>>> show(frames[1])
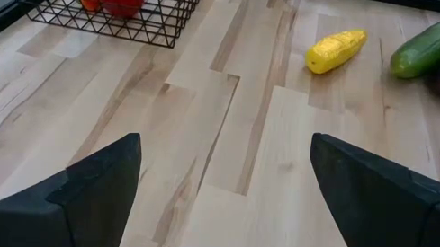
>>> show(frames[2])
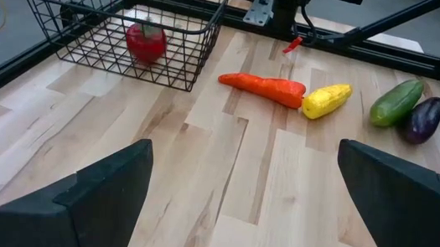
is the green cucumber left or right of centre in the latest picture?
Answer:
right
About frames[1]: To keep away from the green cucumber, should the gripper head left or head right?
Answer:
left
